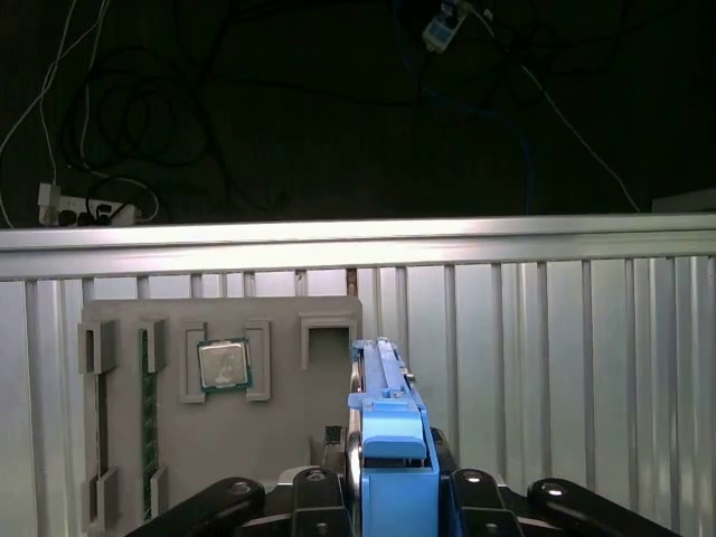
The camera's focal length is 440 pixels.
Q: How far is the processor chip from where the picture was taken in mm? Leave out the unit.
A: 321
Q: How far is the memory stick from where the picture was taken in mm? Leave out the unit.
A: 310
Q: How far is the grey fixture plate from where the picture was taken in mm? Leave out the unit.
A: 338
Q: Estimate the processor chip's real width, not how big it looks in the image. (in mm) Leave out the unit.
A: 36
